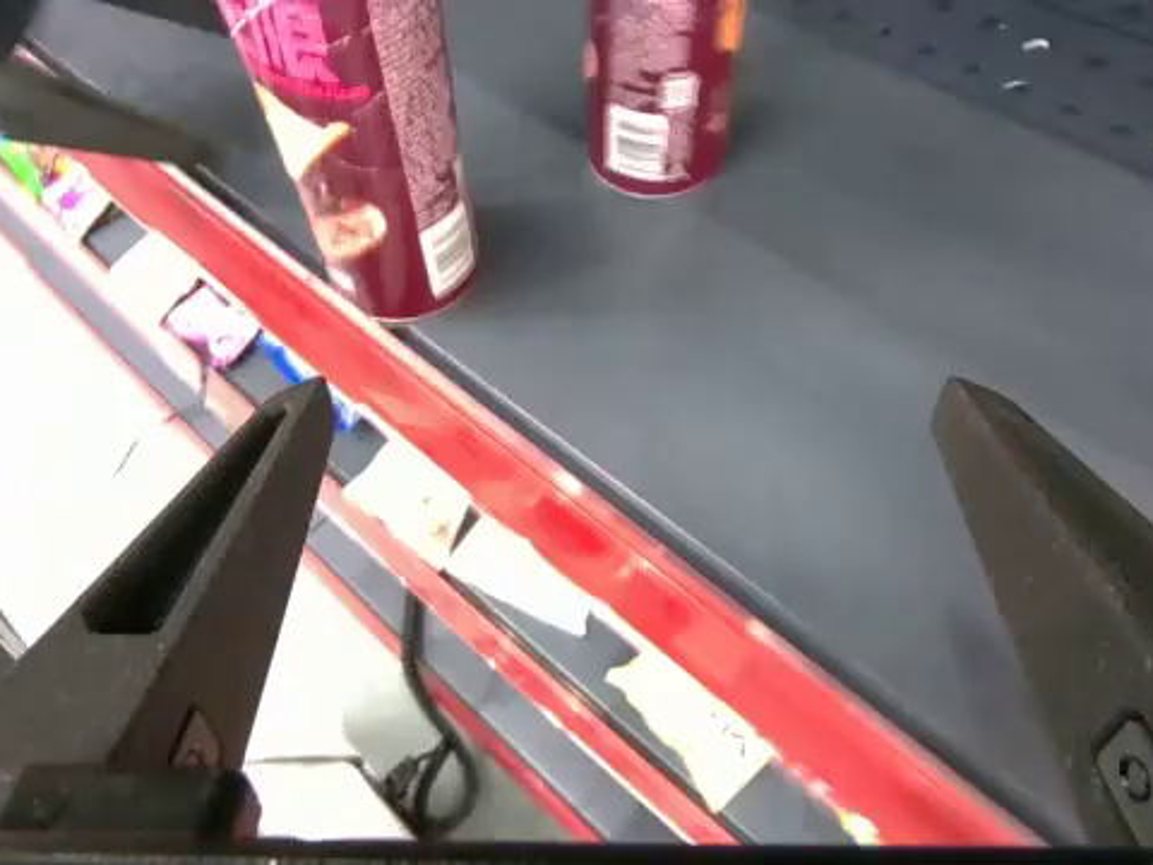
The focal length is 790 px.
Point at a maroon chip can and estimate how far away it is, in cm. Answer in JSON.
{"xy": [664, 44], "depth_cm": 29.1}
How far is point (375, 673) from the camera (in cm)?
116.3
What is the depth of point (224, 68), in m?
0.44
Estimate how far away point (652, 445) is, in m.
0.29
